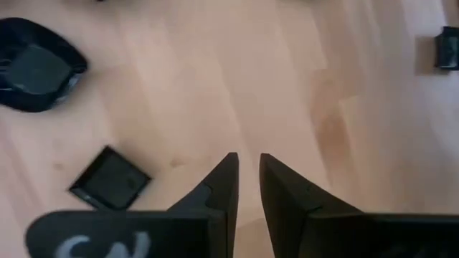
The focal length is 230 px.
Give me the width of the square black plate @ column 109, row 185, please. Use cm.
6.1
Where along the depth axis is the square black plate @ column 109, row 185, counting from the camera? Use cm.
25.7
